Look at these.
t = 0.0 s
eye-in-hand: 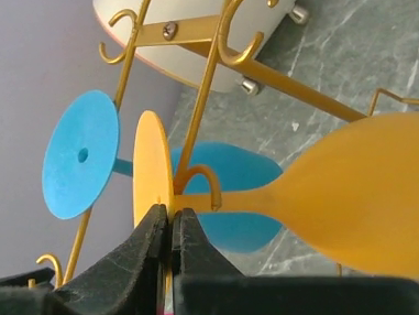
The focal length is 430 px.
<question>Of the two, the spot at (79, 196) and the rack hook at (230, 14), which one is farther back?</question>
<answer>The spot at (79, 196) is further away.</answer>
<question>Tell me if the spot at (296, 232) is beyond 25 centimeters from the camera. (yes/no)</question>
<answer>no</answer>
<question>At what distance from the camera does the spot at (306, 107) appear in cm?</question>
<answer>58.4 centimeters or so.</answer>
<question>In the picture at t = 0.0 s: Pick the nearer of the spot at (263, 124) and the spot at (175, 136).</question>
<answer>The spot at (263, 124) is nearer.</answer>
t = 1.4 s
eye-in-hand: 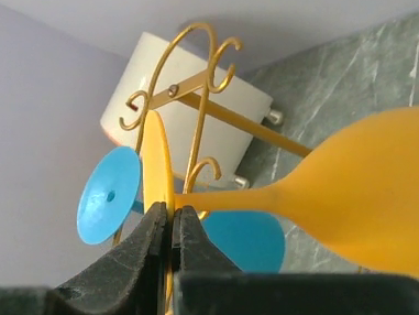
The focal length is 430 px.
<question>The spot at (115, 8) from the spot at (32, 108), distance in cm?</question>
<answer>Around 24.8 centimeters.</answer>
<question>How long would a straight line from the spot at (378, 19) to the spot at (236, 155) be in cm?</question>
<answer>roughly 28.3 centimeters</answer>
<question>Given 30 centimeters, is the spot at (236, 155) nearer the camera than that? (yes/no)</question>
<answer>no</answer>
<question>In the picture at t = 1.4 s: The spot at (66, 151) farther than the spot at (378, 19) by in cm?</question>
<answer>21.8 centimeters.</answer>
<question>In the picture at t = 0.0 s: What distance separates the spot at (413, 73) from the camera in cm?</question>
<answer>47.2 centimeters, roughly.</answer>
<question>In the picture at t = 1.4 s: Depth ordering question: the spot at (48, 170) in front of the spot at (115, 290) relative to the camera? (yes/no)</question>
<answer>no</answer>
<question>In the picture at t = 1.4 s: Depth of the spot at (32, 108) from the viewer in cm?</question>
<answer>80.2 centimeters, roughly.</answer>
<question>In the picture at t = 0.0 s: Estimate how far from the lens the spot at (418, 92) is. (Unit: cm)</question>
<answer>46.3 centimeters.</answer>
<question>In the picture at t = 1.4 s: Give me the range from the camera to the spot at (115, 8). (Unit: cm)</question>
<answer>Somewhere near 73.3 centimeters.</answer>
